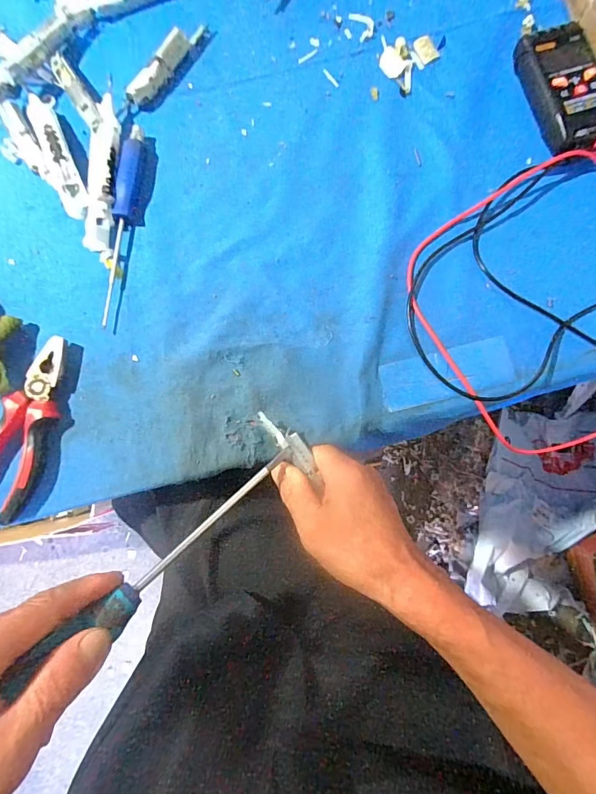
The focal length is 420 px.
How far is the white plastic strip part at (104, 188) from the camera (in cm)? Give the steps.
Edges: (109, 92), (96, 253)
Physical size across the view ≈ 14.9 cm
Size in pixels = √((109 − 96)² + (253 − 92)²) = 162 px
Depth = focal length × physical size / size in pixels = 420 × 14.9 / 162 = 38.6 cm
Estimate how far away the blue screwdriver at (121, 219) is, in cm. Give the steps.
Edges: (133, 125), (106, 325)
Physical size across the view ≈ 18.5 cm
Size in pixels = √((133 − 106)² + (325 − 125)²) = 202 px
Depth = focal length × physical size / size in pixels = 420 × 18.5 / 202 = 38.5 cm
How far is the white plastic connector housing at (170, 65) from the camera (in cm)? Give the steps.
Edges: (201, 25), (132, 106)
Physical size across the view ≈ 10.2 cm
Size in pixels = √((201 − 132)² + (106 − 25)²) = 106 px
Depth = focal length × physical size / size in pixels = 420 × 10.2 / 106 = 40.4 cm
